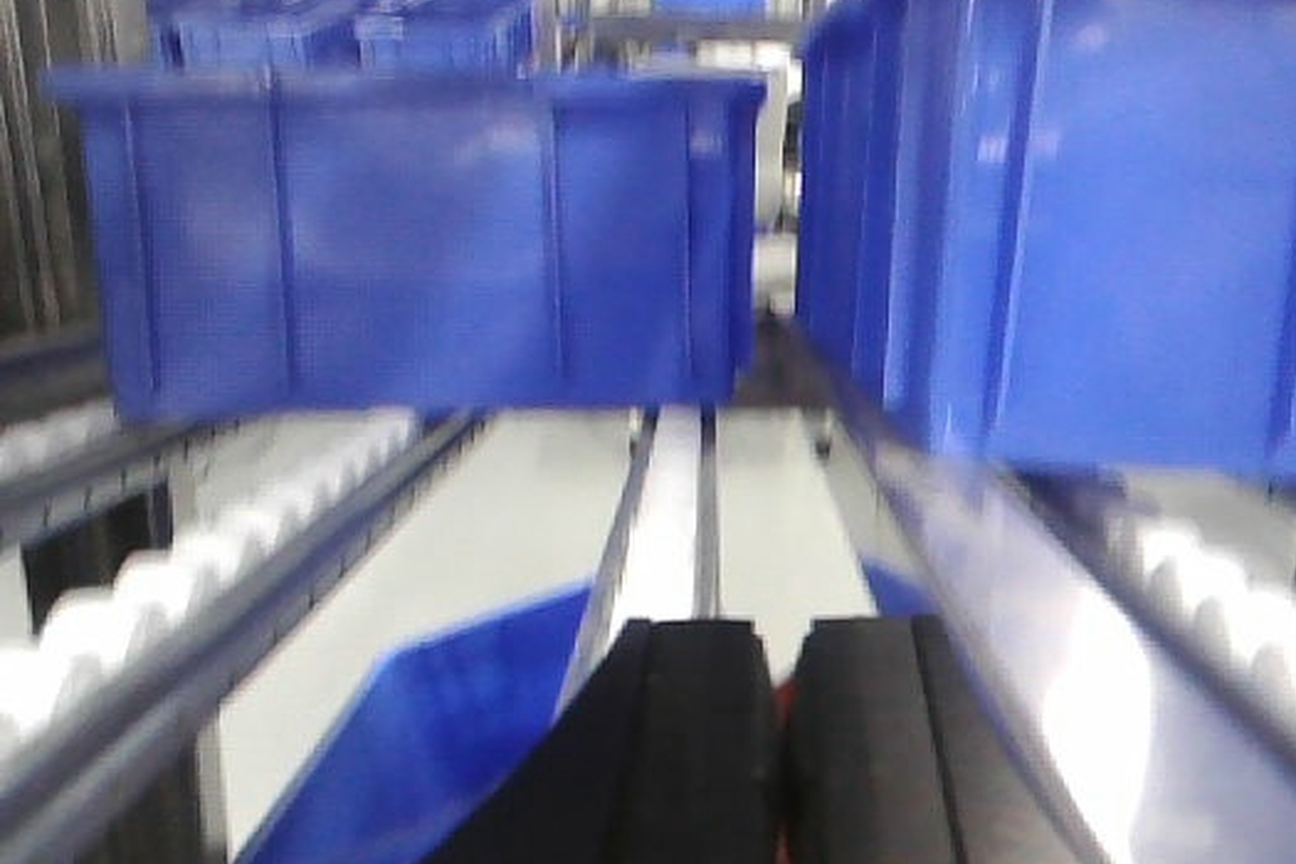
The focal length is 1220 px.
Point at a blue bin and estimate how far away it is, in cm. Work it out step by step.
Position in the image: (322, 238)
Opposite edges: (95, 242), (749, 252)
Apparent size = √((749 − 95)² + (252 − 242)²) = 654 px
Real size ≈ 31.8 cm
Depth = focal length × real size / apparent size = 1220 × 31.8 / 654 = 59.3 cm
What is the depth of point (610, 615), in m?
0.331
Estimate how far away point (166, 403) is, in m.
0.604
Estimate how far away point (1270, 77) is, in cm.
39.7
